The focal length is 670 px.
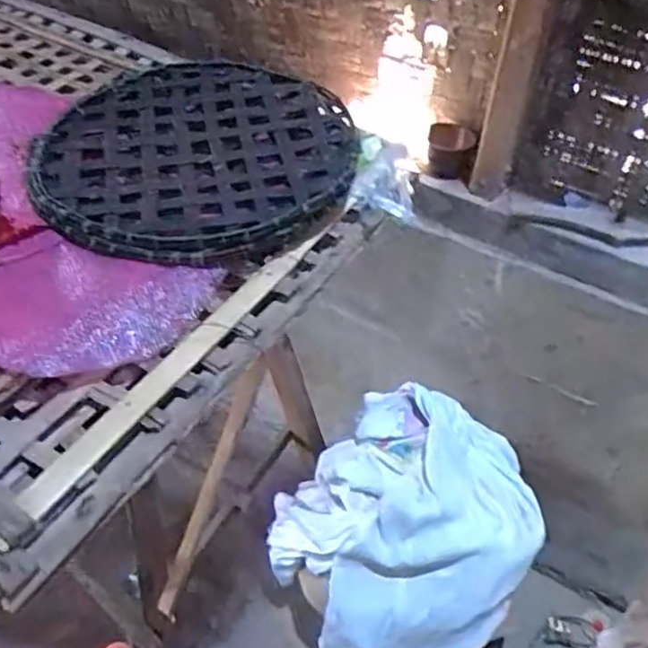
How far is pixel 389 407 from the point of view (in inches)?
51.17

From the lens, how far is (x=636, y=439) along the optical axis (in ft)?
3.73

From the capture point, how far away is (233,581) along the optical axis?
1.46 m

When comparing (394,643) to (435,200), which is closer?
(435,200)

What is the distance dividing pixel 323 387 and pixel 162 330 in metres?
0.87

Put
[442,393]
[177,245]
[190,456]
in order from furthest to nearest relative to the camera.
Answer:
1. [190,456]
2. [442,393]
3. [177,245]

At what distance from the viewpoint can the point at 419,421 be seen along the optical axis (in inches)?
49.23

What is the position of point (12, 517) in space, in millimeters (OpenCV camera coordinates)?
(-224, 139, 484)

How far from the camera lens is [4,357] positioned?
0.56 meters

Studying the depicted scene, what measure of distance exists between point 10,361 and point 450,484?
84.5 cm

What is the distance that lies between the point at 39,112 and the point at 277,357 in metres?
0.59

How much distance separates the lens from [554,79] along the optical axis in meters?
0.95

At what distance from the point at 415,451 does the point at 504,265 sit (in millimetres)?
391

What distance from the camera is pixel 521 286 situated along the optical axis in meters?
1.04

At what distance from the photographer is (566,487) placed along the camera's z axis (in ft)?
4.26

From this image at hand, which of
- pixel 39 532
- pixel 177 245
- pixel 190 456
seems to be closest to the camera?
pixel 39 532

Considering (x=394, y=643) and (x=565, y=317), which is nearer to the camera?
(x=565, y=317)

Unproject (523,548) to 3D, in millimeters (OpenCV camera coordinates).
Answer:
(348, 391, 1162)

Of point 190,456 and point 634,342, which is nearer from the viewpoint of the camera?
point 634,342

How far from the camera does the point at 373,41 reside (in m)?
1.05

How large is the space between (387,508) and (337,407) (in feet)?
1.02

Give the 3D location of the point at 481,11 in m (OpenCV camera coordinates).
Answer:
(0.223, -0.444, 0.936)

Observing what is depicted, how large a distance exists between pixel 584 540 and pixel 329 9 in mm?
1111
